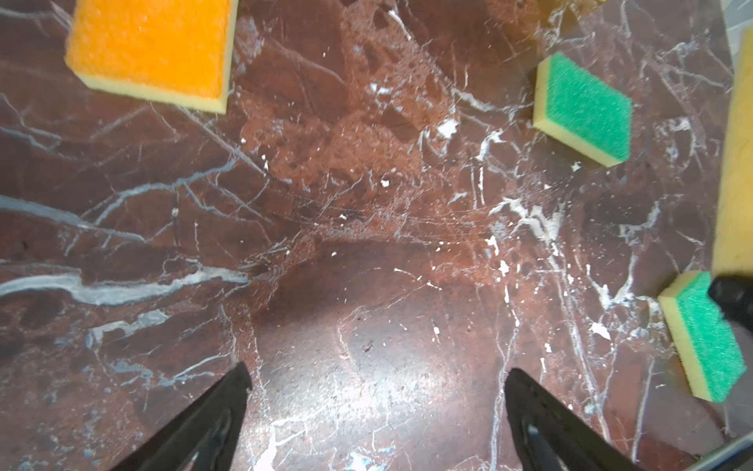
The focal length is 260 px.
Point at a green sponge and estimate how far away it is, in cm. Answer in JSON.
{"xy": [581, 112], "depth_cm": 25.9}
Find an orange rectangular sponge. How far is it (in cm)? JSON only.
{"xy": [150, 50], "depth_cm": 14.6}
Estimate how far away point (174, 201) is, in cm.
15.8
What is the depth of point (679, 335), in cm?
29.3
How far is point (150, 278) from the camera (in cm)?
15.0
